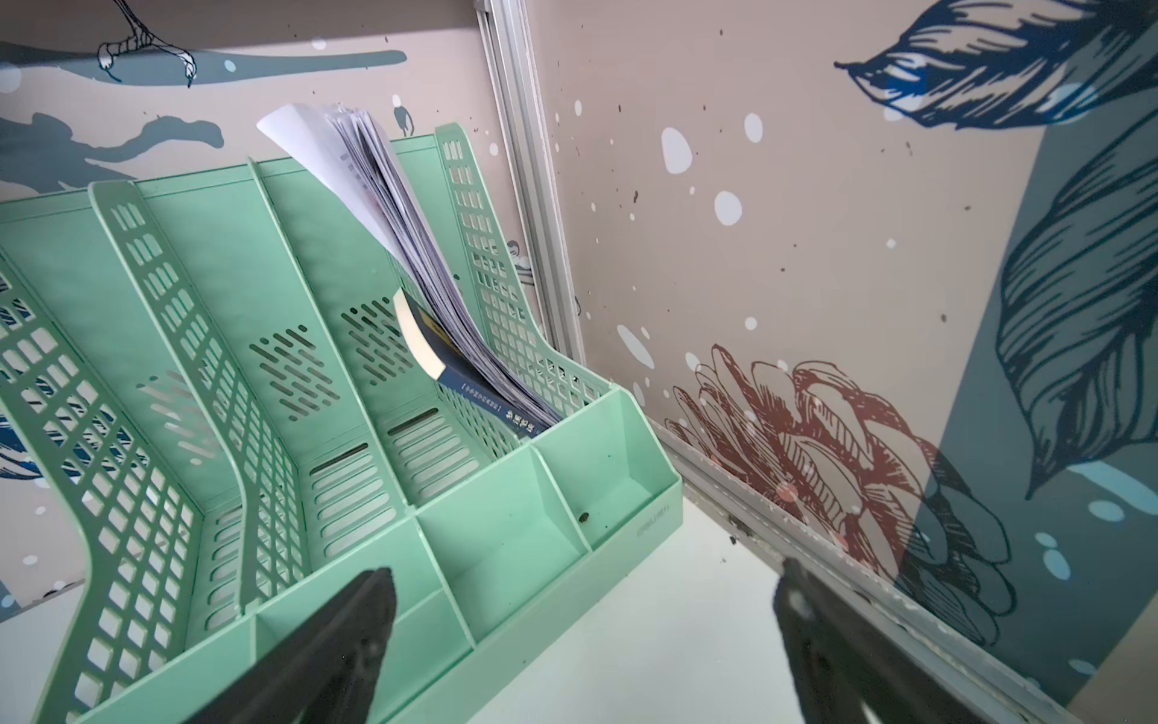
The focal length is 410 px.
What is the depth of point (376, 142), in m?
0.215
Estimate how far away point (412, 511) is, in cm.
24.1
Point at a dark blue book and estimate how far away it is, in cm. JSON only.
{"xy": [477, 382], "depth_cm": 24.7}
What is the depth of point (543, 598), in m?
0.237
